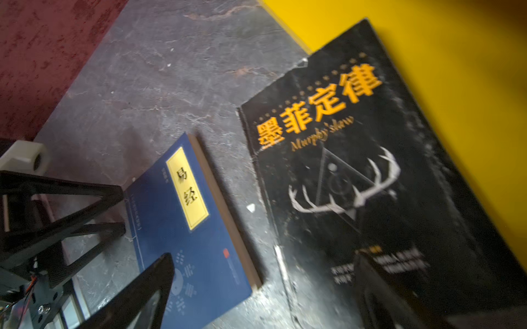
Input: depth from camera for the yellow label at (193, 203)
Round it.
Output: About 21 cm
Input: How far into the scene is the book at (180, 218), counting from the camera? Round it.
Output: About 21 cm
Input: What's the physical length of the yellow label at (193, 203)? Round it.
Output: About 9 cm
